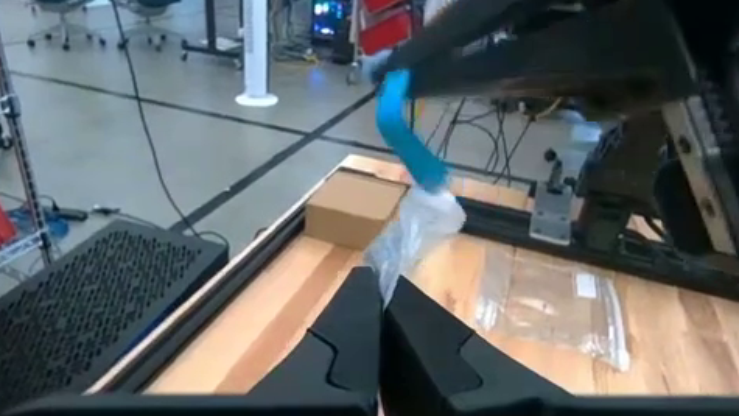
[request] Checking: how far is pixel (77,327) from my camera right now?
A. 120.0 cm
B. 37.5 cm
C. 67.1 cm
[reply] C. 67.1 cm
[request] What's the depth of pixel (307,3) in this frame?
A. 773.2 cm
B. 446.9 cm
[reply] B. 446.9 cm
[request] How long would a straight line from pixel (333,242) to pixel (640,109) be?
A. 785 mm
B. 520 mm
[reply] B. 520 mm
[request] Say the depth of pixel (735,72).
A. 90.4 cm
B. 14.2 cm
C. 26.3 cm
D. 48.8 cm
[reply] B. 14.2 cm
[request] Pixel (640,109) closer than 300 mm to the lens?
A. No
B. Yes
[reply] B. Yes
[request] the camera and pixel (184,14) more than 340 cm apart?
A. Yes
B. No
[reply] A. Yes
